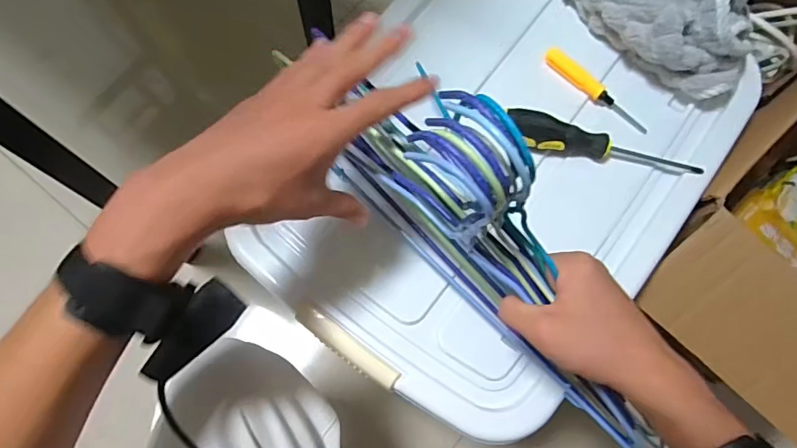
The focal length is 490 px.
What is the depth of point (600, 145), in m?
0.47
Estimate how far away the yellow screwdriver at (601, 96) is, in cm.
49.8
